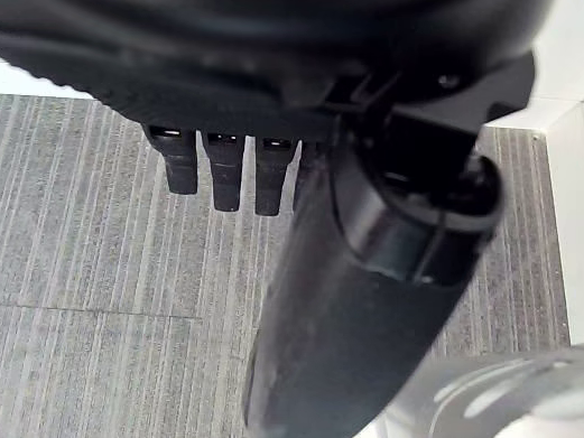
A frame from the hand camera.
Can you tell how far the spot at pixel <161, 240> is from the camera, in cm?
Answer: 63.2
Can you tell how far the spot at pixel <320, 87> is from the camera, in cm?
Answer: 5.5
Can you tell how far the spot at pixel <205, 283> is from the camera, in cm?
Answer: 60.9
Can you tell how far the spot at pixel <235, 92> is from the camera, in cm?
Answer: 5.6
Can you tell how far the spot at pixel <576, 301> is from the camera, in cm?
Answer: 58.3
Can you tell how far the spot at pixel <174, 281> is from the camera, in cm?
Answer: 60.9
